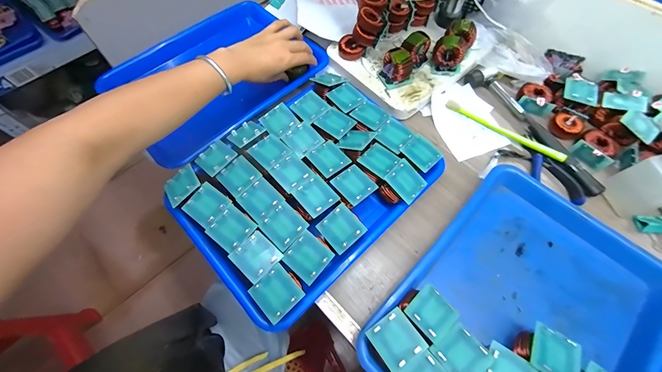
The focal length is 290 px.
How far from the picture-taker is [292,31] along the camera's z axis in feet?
1.459

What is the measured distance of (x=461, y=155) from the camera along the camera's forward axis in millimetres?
454

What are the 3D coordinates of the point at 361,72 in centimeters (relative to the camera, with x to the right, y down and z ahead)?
(5.2, -19.8, 50.1)

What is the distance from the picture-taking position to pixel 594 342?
0.334 meters

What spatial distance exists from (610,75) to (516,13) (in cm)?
18.5

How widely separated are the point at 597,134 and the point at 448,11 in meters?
0.328

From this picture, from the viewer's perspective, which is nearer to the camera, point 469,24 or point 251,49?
point 251,49

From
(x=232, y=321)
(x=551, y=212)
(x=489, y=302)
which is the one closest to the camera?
(x=489, y=302)

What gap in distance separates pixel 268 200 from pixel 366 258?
0.151m

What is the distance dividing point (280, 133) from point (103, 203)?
1.198 m

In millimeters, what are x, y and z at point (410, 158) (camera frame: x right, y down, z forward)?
(108, -38, 393)

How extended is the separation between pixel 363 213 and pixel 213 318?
294 mm

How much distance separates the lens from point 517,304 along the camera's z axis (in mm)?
350

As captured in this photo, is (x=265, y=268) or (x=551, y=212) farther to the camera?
(x=551, y=212)

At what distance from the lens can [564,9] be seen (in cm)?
48.0

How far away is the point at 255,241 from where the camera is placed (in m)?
0.340

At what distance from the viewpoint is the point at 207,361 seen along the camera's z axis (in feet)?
1.296

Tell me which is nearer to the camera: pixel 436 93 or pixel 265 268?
pixel 265 268

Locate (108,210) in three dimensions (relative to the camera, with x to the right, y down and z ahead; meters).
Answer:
(-0.931, 0.104, 1.204)

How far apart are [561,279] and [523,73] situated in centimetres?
32.0

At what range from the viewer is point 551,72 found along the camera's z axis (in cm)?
47.0

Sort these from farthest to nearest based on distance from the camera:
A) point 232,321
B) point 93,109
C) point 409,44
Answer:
1. point 232,321
2. point 409,44
3. point 93,109

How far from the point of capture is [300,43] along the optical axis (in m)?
0.456
